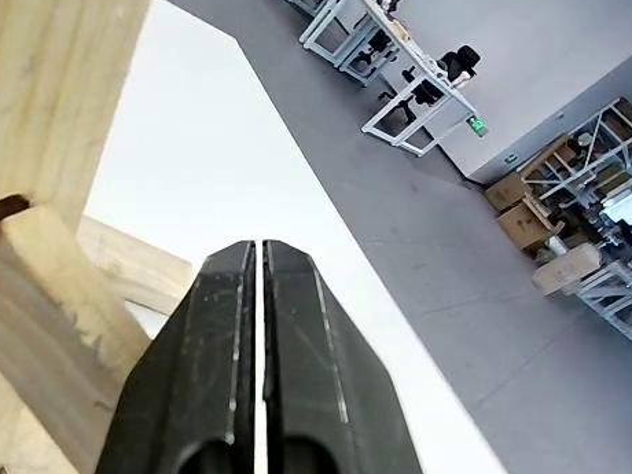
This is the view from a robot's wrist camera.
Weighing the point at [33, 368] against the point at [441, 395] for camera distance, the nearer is the point at [33, 368].
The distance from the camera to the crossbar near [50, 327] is 7.0 centimeters.
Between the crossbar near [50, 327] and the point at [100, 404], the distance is 1.7 centimeters.
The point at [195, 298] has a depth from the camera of 7.7 centimeters.
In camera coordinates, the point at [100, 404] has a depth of 7.4 centimeters.
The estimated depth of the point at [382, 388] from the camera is 6.6 centimeters.
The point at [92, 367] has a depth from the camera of 7.1 centimeters.
